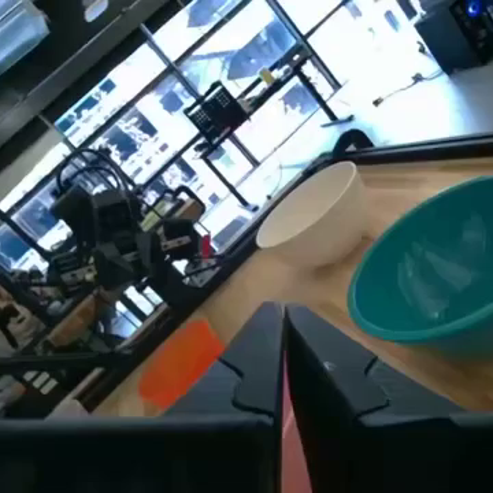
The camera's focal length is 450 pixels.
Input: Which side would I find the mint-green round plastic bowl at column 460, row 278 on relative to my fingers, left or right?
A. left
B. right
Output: B. right
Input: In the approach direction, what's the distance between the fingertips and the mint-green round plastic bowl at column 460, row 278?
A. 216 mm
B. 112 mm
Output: A. 216 mm
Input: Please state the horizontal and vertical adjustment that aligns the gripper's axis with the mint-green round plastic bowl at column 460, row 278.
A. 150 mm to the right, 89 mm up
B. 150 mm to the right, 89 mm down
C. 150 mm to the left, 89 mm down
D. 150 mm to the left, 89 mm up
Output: B. 150 mm to the right, 89 mm down
